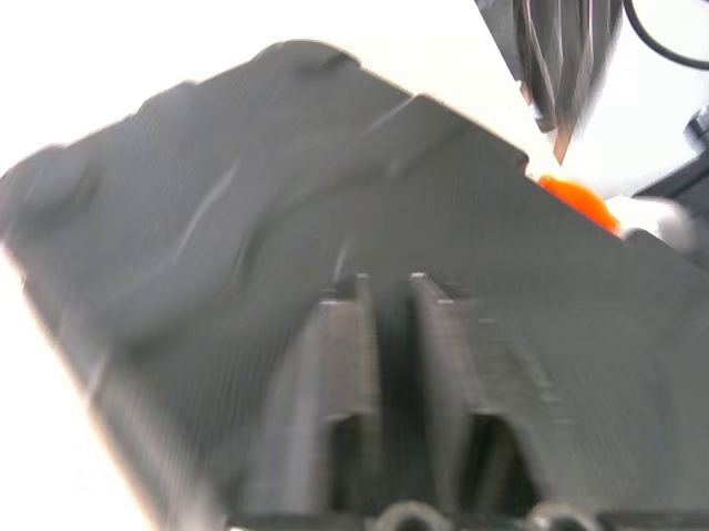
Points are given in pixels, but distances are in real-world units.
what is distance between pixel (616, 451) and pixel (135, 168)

approximately 15.3 centimeters

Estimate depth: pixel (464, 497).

approximately 6.4 centimeters

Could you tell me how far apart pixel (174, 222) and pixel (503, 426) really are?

approximately 10.6 centimeters

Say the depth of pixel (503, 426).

approximately 6.0 centimeters

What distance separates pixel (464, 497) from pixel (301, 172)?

approximately 10.4 centimeters

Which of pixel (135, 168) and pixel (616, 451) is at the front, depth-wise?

pixel (616, 451)

